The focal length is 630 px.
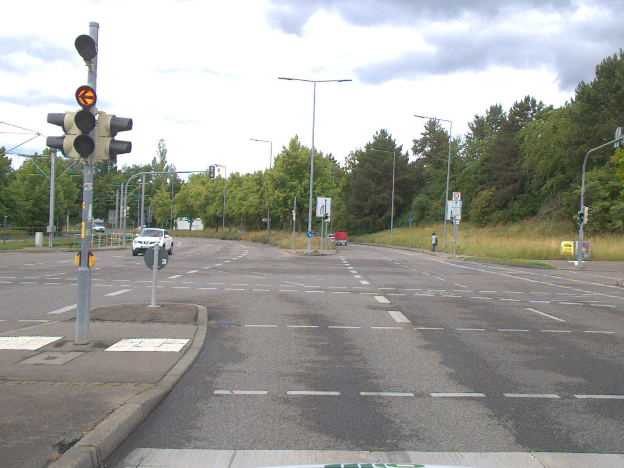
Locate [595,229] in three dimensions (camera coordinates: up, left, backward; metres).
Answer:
(0.38, -23.56, -51.36)

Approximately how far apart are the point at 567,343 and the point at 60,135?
24.2 ft

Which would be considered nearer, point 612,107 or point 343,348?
point 343,348

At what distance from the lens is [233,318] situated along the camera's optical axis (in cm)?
1098

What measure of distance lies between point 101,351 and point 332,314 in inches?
185

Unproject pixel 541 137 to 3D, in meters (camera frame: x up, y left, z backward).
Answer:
(8.86, -22.19, -59.81)

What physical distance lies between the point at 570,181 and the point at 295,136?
2798 cm

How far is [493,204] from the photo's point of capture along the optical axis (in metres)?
69.5

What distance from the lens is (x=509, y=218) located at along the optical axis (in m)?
68.5

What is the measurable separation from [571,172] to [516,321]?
50296mm

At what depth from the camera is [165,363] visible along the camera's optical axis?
7.12 m

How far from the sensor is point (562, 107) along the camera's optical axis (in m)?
66.2

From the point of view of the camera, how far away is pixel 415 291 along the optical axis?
54.6 feet

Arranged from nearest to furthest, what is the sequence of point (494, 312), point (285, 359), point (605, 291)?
point (285, 359)
point (494, 312)
point (605, 291)

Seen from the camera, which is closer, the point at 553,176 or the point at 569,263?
the point at 569,263

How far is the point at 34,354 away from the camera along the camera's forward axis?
7534 mm

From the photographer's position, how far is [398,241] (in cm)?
7555

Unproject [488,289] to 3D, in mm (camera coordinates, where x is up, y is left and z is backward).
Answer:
(-1513, -5071, -17901)

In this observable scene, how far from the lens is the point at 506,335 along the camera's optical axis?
9.41m

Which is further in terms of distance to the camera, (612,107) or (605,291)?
(612,107)

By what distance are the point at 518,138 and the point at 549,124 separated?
8598 mm

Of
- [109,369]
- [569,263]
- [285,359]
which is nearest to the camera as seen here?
[109,369]

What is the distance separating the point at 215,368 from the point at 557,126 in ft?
204
